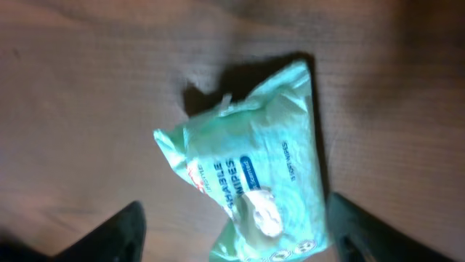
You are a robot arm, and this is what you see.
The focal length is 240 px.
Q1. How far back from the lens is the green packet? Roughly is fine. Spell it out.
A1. One hundred three millimetres.

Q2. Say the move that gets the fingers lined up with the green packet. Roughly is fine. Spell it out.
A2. Right: four millimetres, up: twenty millimetres.

